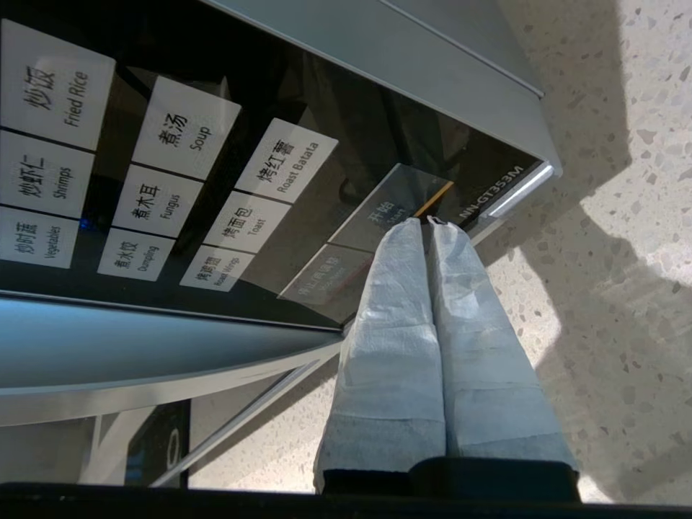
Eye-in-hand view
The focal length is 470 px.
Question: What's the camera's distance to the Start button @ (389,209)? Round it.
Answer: 0.14 meters

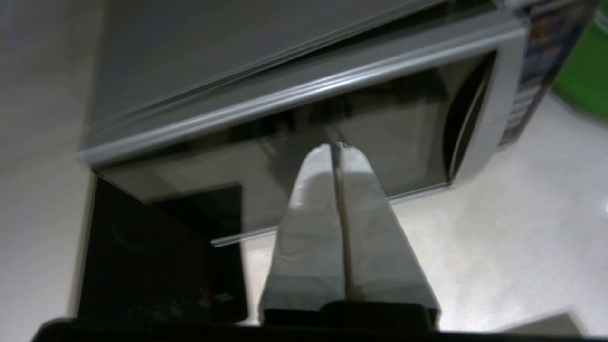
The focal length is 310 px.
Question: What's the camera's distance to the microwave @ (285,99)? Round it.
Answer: 0.25 meters

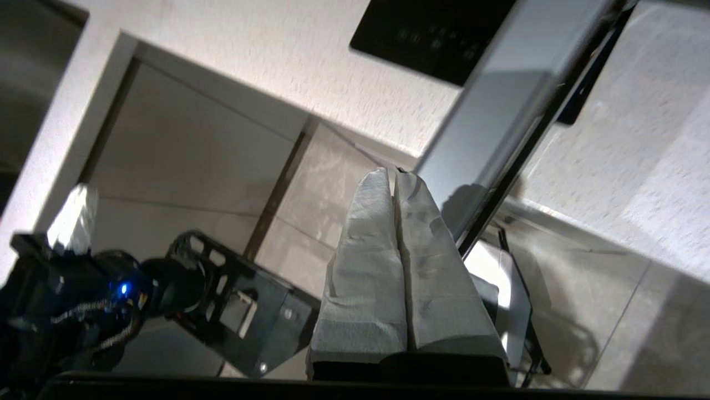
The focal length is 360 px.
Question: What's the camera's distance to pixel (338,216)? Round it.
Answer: 1.44 meters

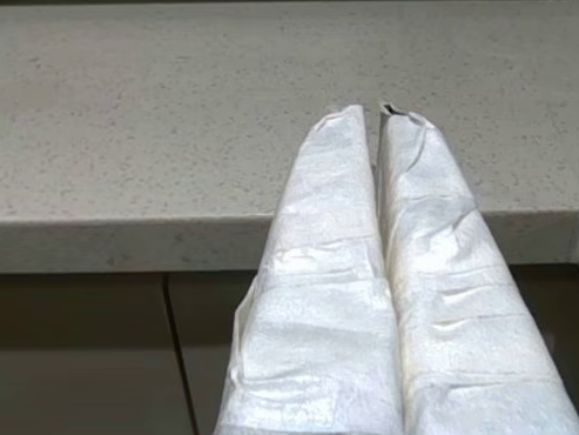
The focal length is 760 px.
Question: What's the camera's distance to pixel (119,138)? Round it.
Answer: 0.43 meters

